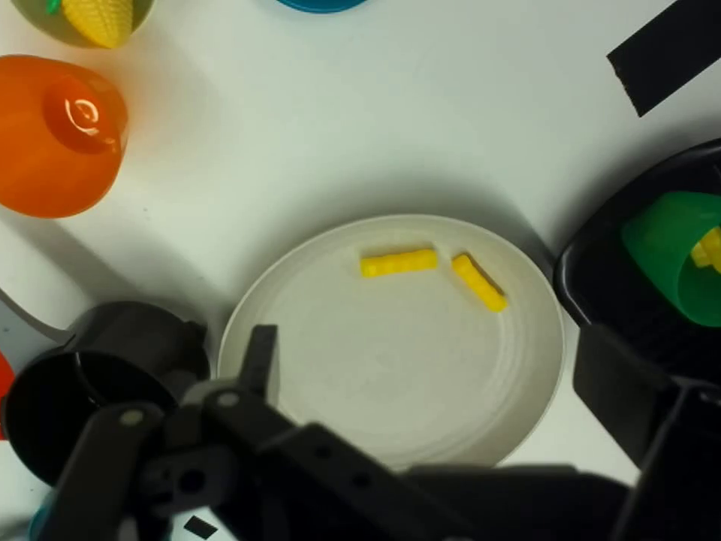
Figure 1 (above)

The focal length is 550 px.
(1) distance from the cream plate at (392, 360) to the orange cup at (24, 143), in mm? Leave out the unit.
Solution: 285
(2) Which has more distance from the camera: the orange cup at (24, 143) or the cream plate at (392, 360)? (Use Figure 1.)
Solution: cream plate
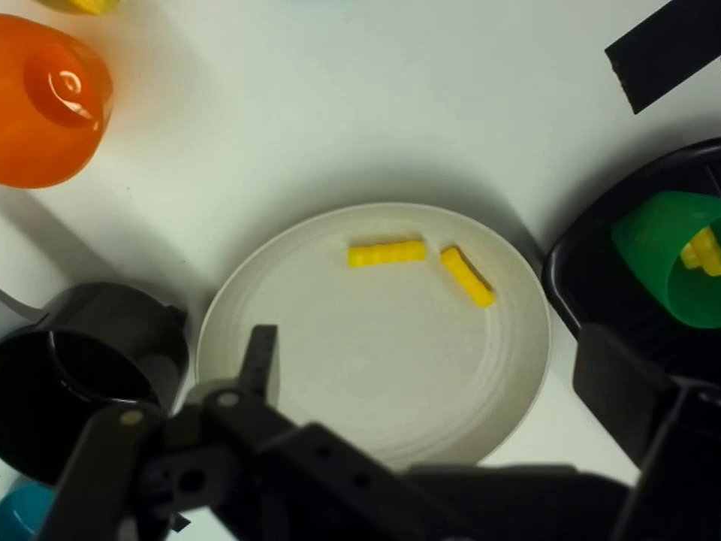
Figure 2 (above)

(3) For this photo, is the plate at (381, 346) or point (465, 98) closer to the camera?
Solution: point (465, 98)
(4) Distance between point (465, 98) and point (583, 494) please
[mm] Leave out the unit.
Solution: 297
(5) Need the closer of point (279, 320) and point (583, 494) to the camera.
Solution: point (583, 494)
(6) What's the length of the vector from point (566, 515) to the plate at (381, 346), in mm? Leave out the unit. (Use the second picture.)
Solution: 326
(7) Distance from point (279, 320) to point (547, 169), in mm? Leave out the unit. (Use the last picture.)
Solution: 211
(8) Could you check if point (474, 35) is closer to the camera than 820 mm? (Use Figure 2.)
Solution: yes
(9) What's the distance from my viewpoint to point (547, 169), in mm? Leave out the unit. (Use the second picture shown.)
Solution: 380
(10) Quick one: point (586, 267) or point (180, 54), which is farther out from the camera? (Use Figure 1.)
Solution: point (586, 267)
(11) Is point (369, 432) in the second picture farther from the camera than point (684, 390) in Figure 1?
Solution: yes
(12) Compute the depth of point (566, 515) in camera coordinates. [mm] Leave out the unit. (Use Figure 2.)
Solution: 88
